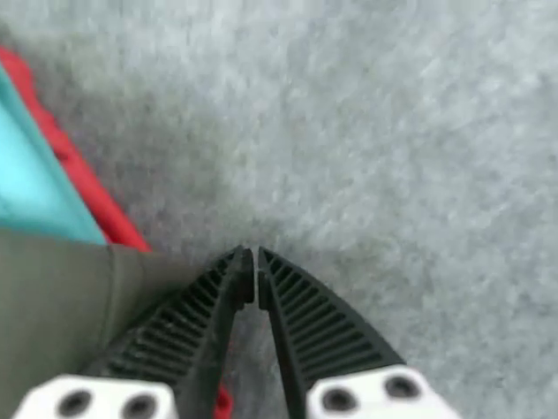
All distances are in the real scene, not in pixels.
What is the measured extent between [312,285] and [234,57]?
7.2 cm

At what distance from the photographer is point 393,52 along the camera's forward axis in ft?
0.408

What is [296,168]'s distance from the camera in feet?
0.406

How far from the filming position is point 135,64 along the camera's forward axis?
0.122 m

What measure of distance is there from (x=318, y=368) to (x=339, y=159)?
6.3 cm

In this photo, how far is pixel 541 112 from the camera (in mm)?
126

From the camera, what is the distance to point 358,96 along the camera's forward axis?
0.124 meters

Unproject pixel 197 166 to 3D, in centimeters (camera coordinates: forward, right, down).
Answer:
(12.3, -2.5, -1.3)

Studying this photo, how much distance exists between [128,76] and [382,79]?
7.8cm

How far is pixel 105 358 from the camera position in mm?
82

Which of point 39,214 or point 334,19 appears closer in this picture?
point 39,214

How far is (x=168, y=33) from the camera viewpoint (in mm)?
122

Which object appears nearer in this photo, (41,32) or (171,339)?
(171,339)

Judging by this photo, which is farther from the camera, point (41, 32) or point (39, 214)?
point (41, 32)

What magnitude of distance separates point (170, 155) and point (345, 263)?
6.4 cm

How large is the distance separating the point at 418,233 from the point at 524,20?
0.075 m

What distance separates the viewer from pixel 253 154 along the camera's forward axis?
12.3cm

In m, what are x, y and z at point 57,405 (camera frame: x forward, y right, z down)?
(0.070, -0.038, 0.034)

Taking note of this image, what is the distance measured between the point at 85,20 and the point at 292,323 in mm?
108

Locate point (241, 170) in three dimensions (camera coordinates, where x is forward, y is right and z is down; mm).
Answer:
(123, -12, -12)

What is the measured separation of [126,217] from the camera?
0.123 m
